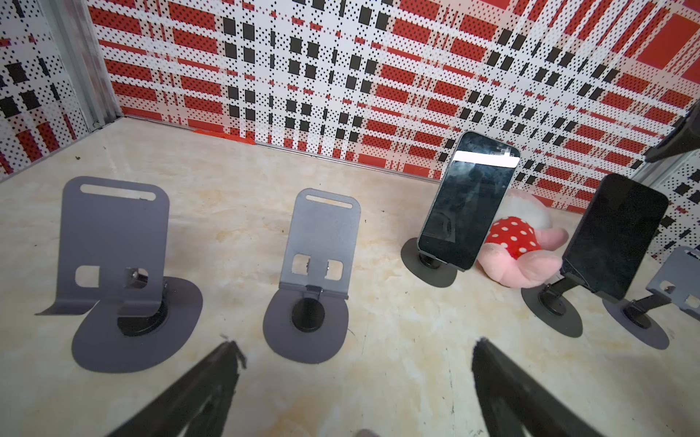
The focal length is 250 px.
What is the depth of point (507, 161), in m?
0.282
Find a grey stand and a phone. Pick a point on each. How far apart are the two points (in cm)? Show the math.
Grey stand: pixel (304, 322), depth ≈ 24.2 cm
Phone: pixel (479, 170), depth ≈ 28.8 cm
Difference in the image plane ≈ 24.4 cm
Depth difference = 28.8 − 24.2 = 4.6 cm
Straight-line distance = √(difference in the image plane² + depth difference²) = √(24.4² + 4.6²) = 24.8 cm
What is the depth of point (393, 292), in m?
0.302
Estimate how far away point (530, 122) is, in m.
0.557
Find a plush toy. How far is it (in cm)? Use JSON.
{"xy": [518, 261], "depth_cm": 32.6}
